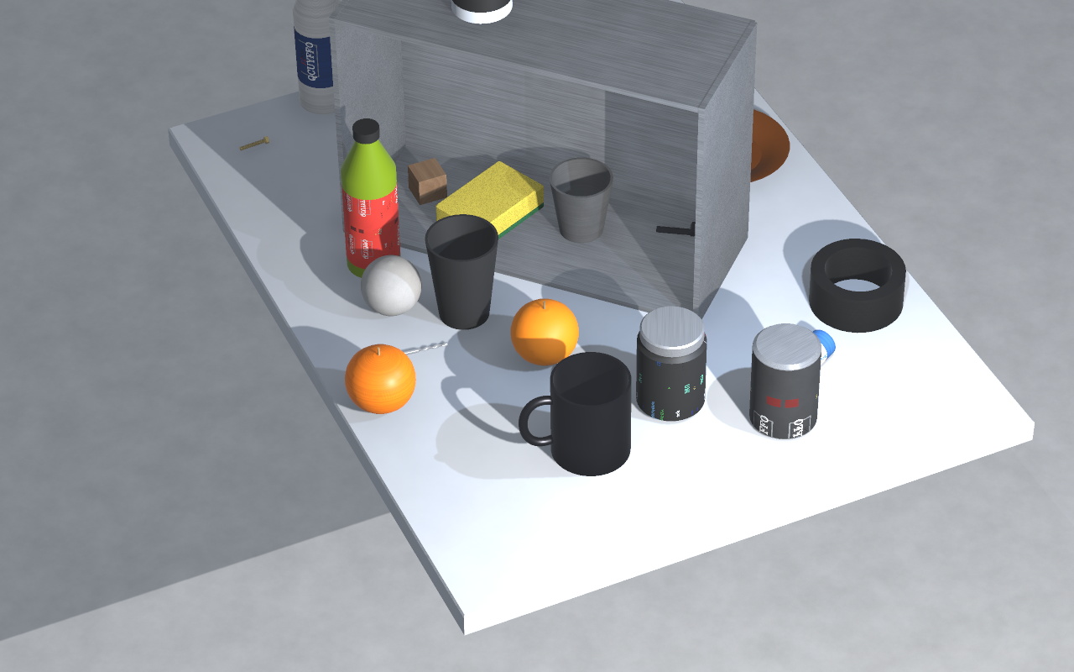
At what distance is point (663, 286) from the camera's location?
3.687 m

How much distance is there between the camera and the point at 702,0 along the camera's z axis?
18.370ft

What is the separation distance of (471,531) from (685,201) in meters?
0.560

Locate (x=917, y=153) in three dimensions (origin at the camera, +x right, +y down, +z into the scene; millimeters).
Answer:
(621, -298, 5281)

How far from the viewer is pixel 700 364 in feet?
11.442

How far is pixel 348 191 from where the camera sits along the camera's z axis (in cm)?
363.7

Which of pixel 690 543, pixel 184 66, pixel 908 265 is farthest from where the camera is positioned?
pixel 184 66

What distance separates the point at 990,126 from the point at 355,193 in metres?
1.956

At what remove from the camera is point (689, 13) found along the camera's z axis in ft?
11.703

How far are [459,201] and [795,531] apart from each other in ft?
3.588

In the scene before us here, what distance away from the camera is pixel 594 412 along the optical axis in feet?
11.177

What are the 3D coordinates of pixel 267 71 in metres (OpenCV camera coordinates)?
(-0.456, -0.446, 5.462)

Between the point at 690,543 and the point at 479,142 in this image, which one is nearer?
the point at 690,543

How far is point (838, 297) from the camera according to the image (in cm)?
360.9

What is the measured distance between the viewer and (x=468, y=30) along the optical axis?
3.549 meters

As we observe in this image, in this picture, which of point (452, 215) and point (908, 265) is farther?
point (908, 265)

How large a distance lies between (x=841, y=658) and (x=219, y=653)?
33.90 inches
